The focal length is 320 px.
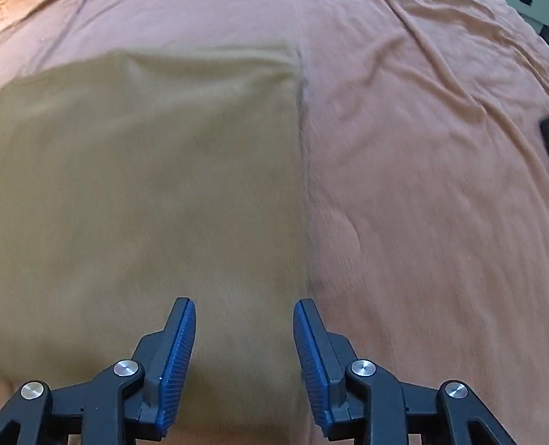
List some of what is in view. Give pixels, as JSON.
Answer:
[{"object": "bedspread", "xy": [431, 133]}]

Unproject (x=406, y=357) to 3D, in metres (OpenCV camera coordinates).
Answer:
(0.076, 0.076, 0.169)

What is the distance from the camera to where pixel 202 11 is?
351 millimetres

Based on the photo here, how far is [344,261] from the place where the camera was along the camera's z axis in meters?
0.197

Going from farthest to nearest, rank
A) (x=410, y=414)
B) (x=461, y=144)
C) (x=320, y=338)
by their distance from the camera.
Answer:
(x=461, y=144) → (x=320, y=338) → (x=410, y=414)

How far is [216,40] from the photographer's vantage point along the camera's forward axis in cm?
31.1

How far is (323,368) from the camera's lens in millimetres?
84

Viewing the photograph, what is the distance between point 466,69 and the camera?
0.286 m

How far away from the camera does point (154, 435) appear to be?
0.208ft

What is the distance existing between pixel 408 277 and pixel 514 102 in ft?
0.785

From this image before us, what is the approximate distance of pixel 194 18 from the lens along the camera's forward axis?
1.125 feet

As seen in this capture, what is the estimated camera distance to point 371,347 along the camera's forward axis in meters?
0.172

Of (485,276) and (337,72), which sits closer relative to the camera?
(485,276)

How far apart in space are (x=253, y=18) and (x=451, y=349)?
37.7cm

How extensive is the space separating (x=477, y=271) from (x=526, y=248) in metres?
0.052

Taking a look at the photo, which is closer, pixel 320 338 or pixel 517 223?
pixel 320 338

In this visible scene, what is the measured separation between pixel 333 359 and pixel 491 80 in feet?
1.133

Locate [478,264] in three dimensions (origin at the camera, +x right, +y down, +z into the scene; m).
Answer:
(0.137, 0.027, 0.192)
